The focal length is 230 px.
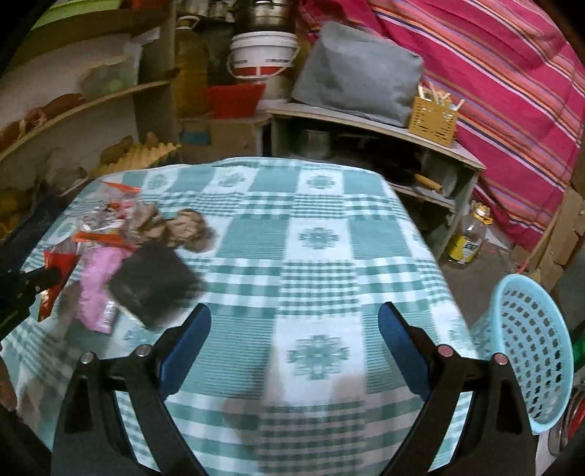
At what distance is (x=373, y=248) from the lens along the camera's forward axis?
26.8cm

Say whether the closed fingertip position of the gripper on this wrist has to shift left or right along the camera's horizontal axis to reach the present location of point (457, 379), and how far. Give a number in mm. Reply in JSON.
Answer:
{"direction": "right", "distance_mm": 53}

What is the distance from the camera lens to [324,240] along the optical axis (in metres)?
0.278

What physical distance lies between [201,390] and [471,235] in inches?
45.59

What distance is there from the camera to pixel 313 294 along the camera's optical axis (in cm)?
21.6

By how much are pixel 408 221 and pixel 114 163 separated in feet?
3.001

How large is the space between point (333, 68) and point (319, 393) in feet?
2.861

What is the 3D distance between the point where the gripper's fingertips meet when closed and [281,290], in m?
0.091

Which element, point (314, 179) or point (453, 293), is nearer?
point (314, 179)

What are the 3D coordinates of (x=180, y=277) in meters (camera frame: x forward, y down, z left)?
(0.182, 0.034, 0.101)

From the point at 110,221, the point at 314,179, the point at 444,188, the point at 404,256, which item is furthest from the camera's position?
the point at 444,188

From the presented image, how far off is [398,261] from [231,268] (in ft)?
0.635

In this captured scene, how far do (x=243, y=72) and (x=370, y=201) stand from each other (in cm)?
81.7

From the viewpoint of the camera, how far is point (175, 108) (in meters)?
0.637

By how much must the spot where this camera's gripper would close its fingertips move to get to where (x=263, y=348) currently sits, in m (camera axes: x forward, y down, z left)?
(0.041, 0.053, 0.026)

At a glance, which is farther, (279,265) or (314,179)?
(314,179)

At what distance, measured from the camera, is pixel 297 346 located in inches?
6.80

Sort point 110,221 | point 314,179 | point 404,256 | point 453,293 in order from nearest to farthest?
point 110,221
point 404,256
point 314,179
point 453,293

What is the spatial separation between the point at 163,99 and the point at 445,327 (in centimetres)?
97.6

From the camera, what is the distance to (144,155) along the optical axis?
2.100 ft

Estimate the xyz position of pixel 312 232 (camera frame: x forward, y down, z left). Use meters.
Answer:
(0.288, -0.010, -0.024)

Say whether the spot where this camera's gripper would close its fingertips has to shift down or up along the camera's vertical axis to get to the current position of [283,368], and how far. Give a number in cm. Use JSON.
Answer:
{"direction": "down", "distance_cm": 6.5}

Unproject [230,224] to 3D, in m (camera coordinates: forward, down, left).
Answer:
(0.294, -0.022, 0.085)

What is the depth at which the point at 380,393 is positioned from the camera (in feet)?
0.455

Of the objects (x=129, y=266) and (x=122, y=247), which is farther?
(x=122, y=247)

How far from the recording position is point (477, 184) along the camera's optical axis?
34.11 inches

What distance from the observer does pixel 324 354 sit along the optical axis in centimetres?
16.7
